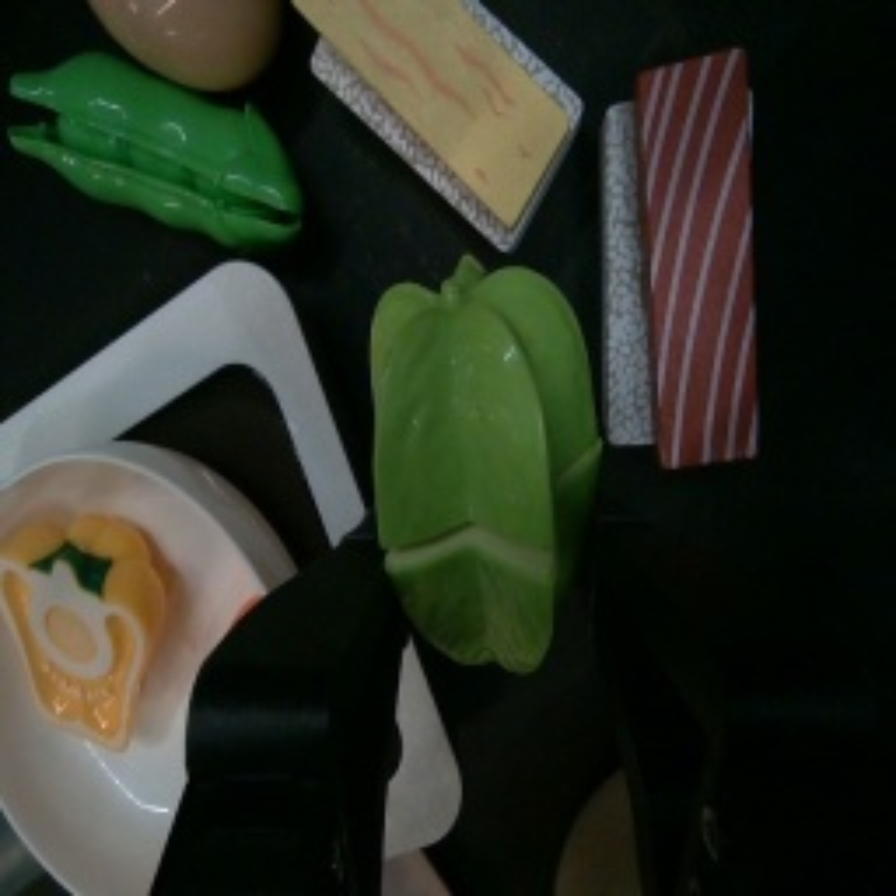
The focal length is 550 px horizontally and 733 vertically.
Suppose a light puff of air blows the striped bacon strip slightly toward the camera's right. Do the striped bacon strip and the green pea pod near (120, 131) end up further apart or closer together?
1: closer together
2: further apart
2
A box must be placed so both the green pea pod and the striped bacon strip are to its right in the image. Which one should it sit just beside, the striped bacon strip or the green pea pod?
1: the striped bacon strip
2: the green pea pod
2
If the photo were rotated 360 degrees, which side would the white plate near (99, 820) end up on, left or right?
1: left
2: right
1
